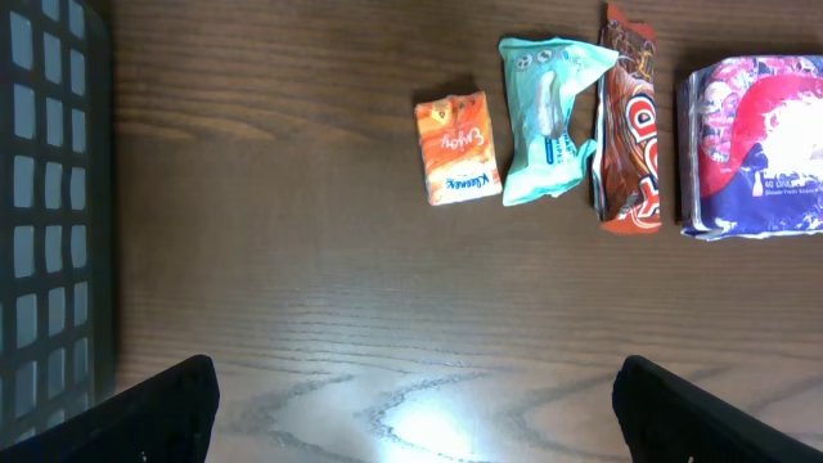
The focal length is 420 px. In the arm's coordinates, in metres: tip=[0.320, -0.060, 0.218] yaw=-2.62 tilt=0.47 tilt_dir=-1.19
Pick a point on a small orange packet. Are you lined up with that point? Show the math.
Small orange packet: at (453, 117)
Where the gripper would land: (392, 278)
Gap right in the image ≈ 0.041 m
Gap up in the image ≈ 0.116 m
Image right, in the arm's axes = (cos(yaw), sin(yaw)) = (cos(-2.62), sin(-2.62)) = (-0.867, -0.498)
Image up, in the arm's axes = (-sin(yaw), cos(yaw)) = (0.498, -0.867)
Move = gap right × image right + gap up × image up = 0.041 × (-0.867, -0.498) + 0.116 × (0.498, -0.867) = (0.022, -0.121) m
Target = tip + move = (0.320, -0.060) + (0.022, -0.121) = (0.342, -0.181) m
Distance to move = √(0.022² + (-0.121)²) = 0.123 m
Lined up (within 0.02 m)? 0.123 ≥ 0.02, so no
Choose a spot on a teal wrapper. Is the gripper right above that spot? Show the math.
Teal wrapper: at (553, 66)
Where the gripper would land: (392, 278)
Gap right in the image ≈ 0.108 m
Gap up in the image ≈ 0.149 m
Image right, in the arm's axes = (cos(yaw), sin(yaw)) = (cos(-2.62), sin(-2.62)) = (-0.867, -0.498)
Image up, in the arm's axes = (-sin(yaw), cos(yaw)) = (0.498, -0.867)
Move = gap right × image right + gap up × image up = 0.108 × (-0.867, -0.498) + 0.149 × (0.498, -0.867) = (-0.019, -0.183) m
Target = tip + move = (0.320, -0.060) + (-0.019, -0.183) = (0.301, -0.243) m
Distance to move = √((-0.019)² + (-0.183)²) = 0.184 m
Lined up (within 0.02 m)? 0.184 ≥ 0.02, so no
